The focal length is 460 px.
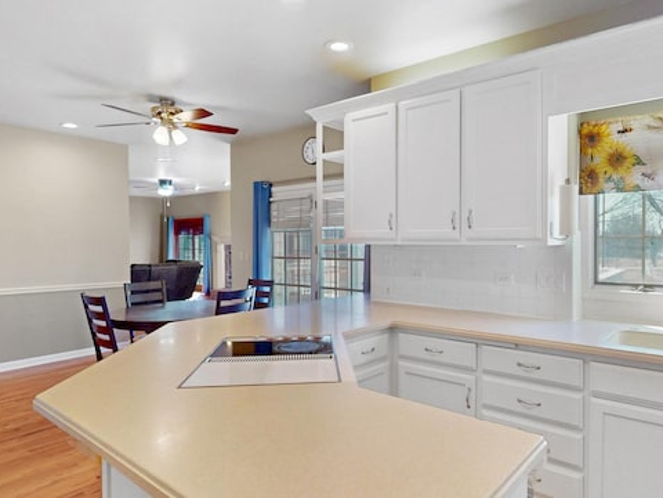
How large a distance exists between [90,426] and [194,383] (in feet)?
1.13

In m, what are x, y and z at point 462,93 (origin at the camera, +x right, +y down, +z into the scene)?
(0.75, -0.89, 2.62)

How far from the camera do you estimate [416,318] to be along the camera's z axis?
2684 mm

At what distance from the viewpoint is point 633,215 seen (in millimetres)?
2515

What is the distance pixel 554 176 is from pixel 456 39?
1068 millimetres

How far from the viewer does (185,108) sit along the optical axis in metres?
4.29

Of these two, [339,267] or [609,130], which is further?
[339,267]

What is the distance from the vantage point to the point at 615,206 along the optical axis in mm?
2579

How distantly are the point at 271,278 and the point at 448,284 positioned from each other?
2663mm

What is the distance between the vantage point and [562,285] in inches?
100

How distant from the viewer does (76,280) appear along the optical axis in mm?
5575

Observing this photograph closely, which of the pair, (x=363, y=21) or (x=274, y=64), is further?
(x=274, y=64)

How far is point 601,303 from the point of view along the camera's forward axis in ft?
8.40

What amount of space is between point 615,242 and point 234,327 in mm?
2197

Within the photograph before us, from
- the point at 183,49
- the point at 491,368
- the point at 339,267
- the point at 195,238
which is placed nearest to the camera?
the point at 491,368

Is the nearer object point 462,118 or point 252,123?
point 462,118

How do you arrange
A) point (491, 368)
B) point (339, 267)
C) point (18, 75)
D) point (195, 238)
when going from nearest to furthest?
point (491, 368) < point (18, 75) < point (339, 267) < point (195, 238)

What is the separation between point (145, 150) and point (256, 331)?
15.8 feet

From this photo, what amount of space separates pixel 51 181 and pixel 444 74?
4.60 meters

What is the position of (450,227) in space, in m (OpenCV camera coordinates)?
(0.71, -0.13, 2.68)

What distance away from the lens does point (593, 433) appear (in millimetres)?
1936

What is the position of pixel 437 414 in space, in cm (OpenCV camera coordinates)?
(28, 44, 120)

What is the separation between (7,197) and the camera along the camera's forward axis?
200 inches
